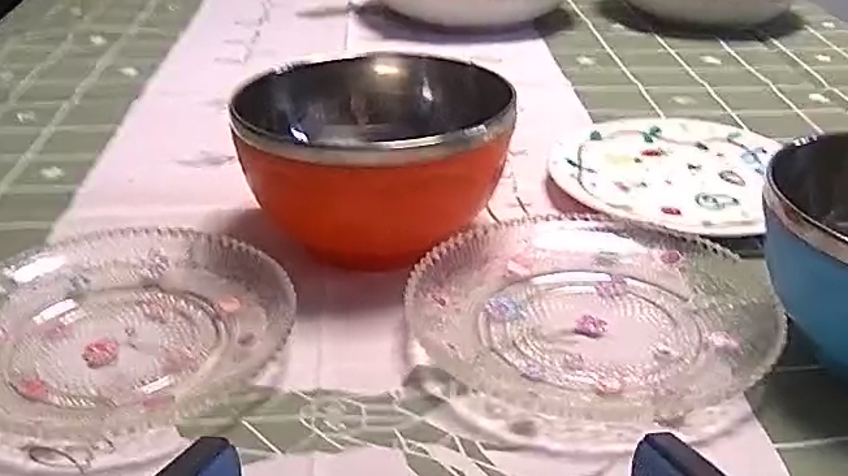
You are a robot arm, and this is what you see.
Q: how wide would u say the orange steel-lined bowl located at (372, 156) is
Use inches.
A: 4.3 in
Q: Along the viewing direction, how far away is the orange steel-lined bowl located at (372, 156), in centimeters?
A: 36.9 cm
